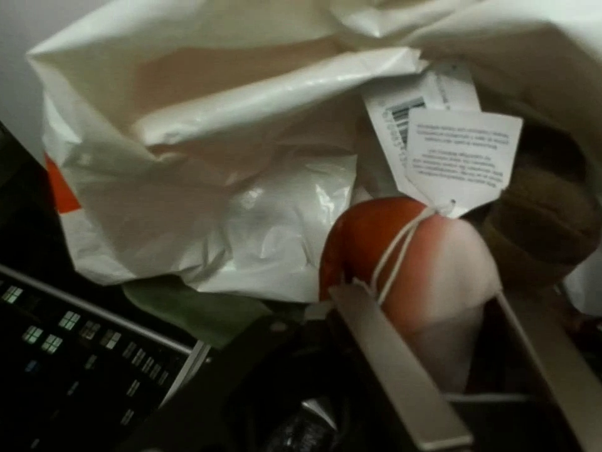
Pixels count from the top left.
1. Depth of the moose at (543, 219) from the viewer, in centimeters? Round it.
Depth: 12 cm.
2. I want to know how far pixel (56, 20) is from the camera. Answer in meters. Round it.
Estimated at 0.26 m.
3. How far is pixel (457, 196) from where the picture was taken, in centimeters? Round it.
Roughly 13 cm.
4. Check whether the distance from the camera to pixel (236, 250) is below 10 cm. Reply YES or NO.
NO
